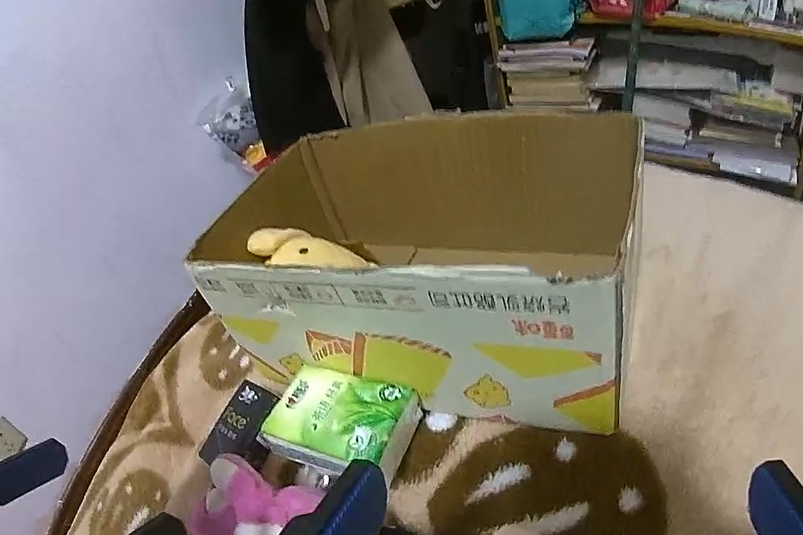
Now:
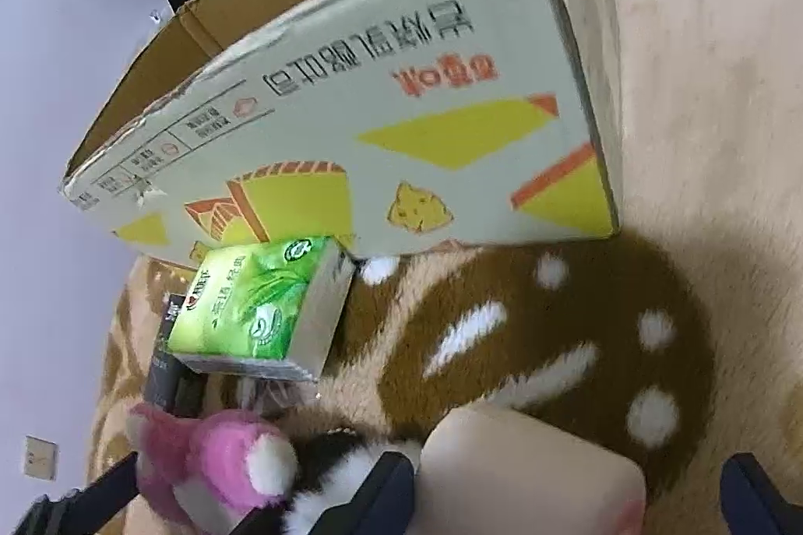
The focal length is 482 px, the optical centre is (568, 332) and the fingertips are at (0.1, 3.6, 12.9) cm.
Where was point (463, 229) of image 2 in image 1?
[513, 411]
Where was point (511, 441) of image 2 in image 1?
out of view
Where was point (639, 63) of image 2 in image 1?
[648, 303]
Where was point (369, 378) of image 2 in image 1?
[422, 495]
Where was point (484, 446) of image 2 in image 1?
out of view
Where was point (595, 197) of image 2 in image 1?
[607, 411]
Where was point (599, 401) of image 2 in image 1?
out of view
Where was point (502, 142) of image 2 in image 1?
[561, 370]
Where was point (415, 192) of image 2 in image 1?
[492, 383]
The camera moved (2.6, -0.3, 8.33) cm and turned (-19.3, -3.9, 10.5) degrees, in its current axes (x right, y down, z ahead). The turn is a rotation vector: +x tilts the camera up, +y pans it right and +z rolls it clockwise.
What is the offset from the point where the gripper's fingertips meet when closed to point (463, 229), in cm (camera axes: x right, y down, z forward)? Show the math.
Match in image 1: (513, 411)
Lens distortion: small
With the camera's turn undone = (513, 411) rotated by (19.3, 3.9, -10.5) degrees = (546, 254)
Parallax in x = 546 - 463 = 83 px
Pixels from centre = 546 - 568 = -22 px
Depth = (focal length * move right - pixels from centre * move ahead) / parallax = (482 * 2.6 - (-22) * 8.33) / 83 = (1253.2 - (-183.26)) / 83 = 1436.46 / 83 = 17.3 cm
Right of the camera: about -3.9 cm
Down from the camera: about -3.8 cm
From the fingertips = (right, down, depth) - fingertips = (-3.9, -3.8, 17.3) - (0.1, 3.6, 12.9) = (-4.0, -7.4, 4.4) cm
Between the fingers? no
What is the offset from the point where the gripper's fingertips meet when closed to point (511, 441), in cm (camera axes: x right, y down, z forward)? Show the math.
Match in image 1: out of view, so can't triangulate
Depth: about 11.2 cm
Right of the camera = (x - centre x) * depth / focal length = (511 - 568) * 11.2 / 482 = -1.3 cm
Down from the camera = (y - centre y) * depth / focal length = (441 - 332) * 11.2 / 482 = 2.5 cm
From the fingertips = (right, down, depth) - fingertips = (-1.3, 2.5, 11.2) - (0.1, 3.6, 12.9) = (-1.4, -1.1, -1.7) cm
Between the fingers? maybe
